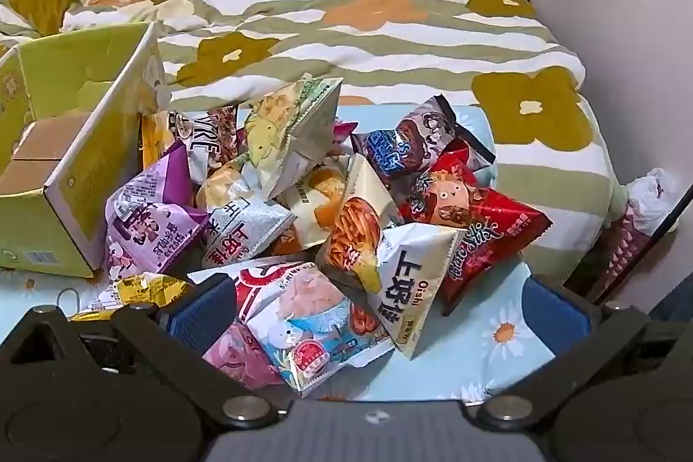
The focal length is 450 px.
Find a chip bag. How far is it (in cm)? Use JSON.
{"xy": [291, 123], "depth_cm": 37.3}
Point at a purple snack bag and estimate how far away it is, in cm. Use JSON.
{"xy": [151, 218], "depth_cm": 34.3}
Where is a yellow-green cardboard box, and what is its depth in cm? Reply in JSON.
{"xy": [107, 72], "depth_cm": 52.7}
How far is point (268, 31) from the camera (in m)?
1.073
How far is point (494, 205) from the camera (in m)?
0.362
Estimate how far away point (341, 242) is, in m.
0.354
